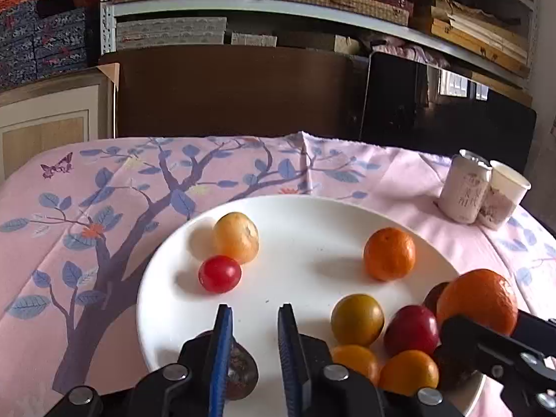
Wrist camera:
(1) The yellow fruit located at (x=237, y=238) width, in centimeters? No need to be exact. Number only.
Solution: 4
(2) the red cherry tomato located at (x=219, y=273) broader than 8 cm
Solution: No.
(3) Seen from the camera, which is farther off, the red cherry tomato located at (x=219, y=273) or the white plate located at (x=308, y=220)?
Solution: white plate
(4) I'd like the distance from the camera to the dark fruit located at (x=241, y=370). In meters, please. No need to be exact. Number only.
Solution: 0.15
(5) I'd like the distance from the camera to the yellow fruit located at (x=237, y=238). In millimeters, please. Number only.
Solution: 238
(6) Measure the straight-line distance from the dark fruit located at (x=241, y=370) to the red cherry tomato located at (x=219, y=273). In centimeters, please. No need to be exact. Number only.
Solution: 8
